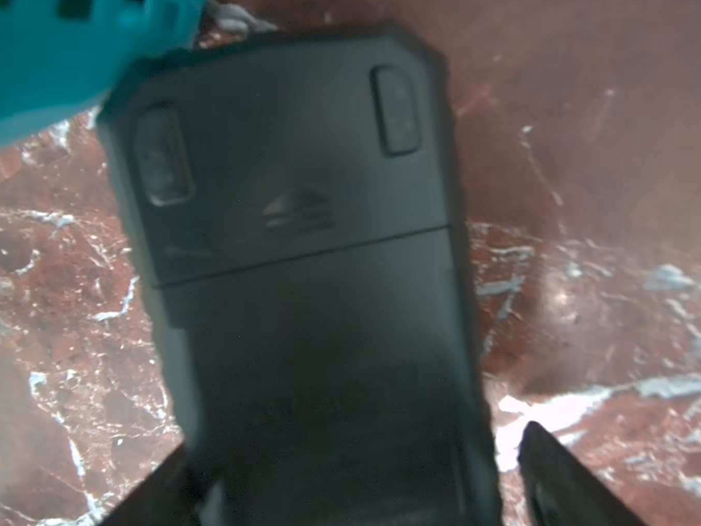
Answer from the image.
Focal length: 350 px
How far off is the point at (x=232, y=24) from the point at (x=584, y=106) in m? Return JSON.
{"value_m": 0.09}

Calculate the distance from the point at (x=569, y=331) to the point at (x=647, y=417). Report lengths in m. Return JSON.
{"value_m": 0.04}

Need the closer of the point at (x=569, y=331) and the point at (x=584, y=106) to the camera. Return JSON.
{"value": "point at (x=584, y=106)"}

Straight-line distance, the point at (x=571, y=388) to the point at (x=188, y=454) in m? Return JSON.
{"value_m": 0.10}

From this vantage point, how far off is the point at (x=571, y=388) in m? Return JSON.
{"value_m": 0.10}

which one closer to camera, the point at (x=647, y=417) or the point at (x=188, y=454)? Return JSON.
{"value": "point at (x=188, y=454)"}

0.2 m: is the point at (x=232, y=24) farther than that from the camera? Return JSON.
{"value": false}

